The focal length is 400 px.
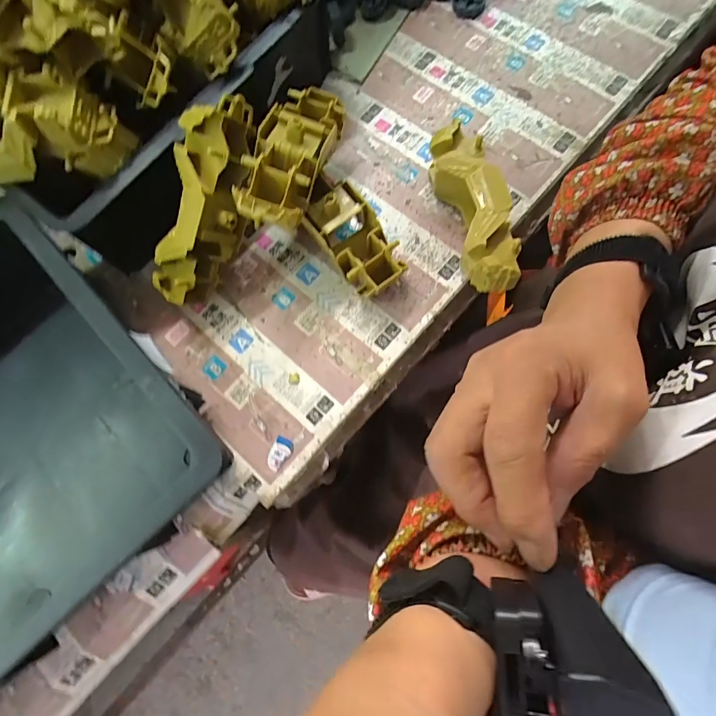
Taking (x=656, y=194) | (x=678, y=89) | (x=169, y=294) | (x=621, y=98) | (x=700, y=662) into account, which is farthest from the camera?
(x=621, y=98)

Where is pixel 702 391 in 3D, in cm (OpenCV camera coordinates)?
(17.1, 1.6, 20.0)

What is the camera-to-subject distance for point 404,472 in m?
0.486

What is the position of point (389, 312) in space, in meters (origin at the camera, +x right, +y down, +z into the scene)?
(0.031, -0.044, 0.393)

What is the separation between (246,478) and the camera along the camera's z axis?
365 millimetres

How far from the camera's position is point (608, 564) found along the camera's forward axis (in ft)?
0.738

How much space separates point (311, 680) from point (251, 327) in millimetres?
941

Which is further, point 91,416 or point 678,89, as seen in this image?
point 91,416

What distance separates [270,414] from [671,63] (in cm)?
57.8

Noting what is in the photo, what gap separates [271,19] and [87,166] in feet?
0.707

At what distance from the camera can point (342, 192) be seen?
0.384 meters

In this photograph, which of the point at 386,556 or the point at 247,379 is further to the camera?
the point at 247,379

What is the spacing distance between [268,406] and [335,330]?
9.6cm

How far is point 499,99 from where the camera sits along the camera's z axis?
433 millimetres

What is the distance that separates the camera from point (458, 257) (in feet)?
1.321

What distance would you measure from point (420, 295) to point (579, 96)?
0.921 ft

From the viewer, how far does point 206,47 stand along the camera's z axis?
341mm

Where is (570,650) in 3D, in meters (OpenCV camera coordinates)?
(0.071, 0.098, 0.135)

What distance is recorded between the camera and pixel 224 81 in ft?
1.200

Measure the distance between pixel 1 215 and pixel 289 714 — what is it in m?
1.124

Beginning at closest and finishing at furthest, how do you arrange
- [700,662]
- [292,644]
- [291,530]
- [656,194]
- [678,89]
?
[700,662]
[656,194]
[678,89]
[291,530]
[292,644]

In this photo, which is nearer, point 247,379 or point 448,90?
point 247,379

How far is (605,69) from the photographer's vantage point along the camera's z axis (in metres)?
0.439
